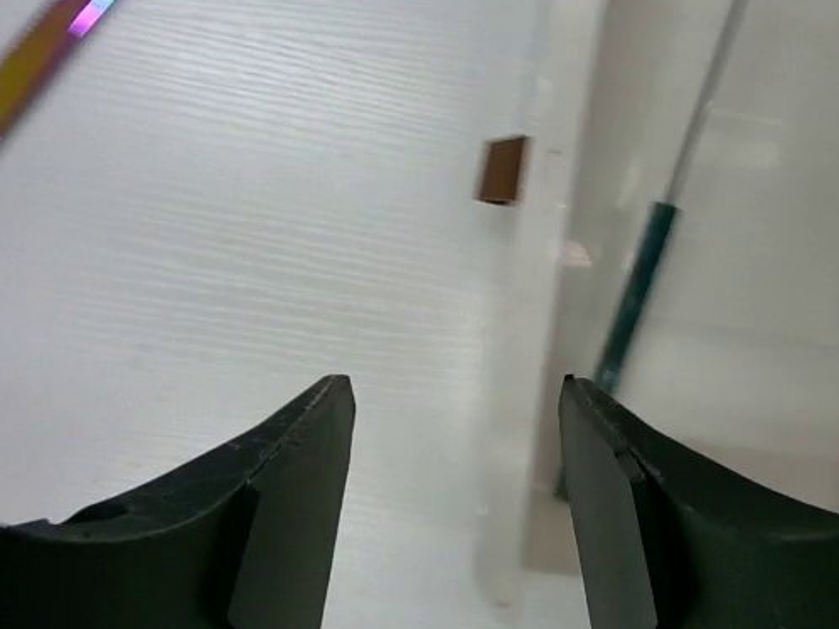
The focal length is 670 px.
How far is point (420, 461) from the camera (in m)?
0.265
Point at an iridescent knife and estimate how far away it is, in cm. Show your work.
Position in the image: (29, 64)
Opposite edges: (0, 60), (39, 90)
Size in pixels = √((39 - 0)² + (90 - 60)²) = 49 px
Actual size ≈ 1.9 cm
Distance from the camera = focal length · actual size / size in pixels = 670 · 1.9 / 49 = 26.0 cm
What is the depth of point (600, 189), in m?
0.253
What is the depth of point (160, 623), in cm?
6.0
